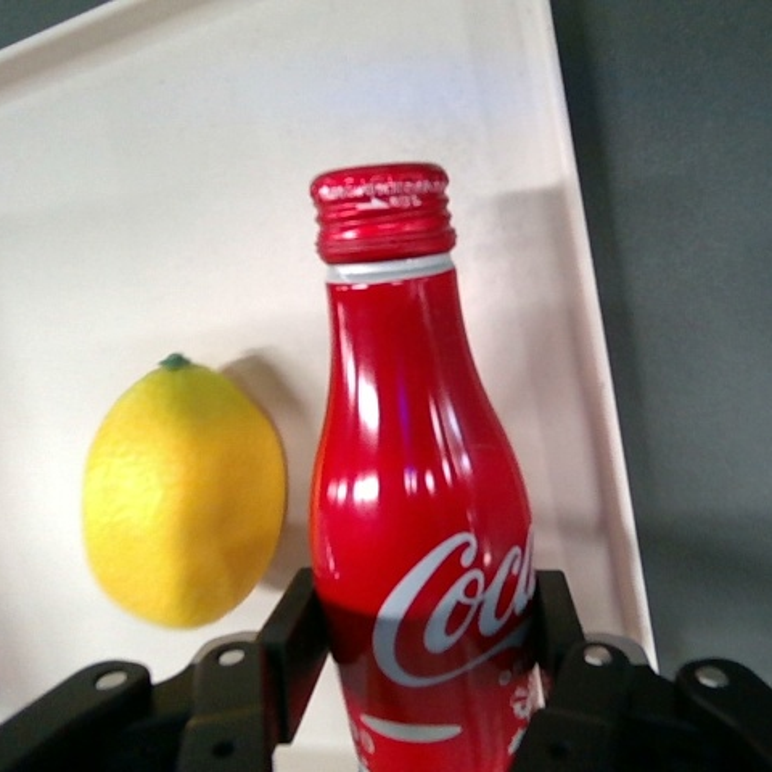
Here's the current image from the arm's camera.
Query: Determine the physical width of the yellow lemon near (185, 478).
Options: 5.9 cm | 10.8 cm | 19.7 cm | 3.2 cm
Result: 5.9 cm
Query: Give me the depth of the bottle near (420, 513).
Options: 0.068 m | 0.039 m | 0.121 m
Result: 0.121 m
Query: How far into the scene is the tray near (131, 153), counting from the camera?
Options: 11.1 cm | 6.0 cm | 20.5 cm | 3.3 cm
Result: 20.5 cm
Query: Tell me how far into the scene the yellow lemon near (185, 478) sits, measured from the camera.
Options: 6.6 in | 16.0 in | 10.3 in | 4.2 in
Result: 6.6 in
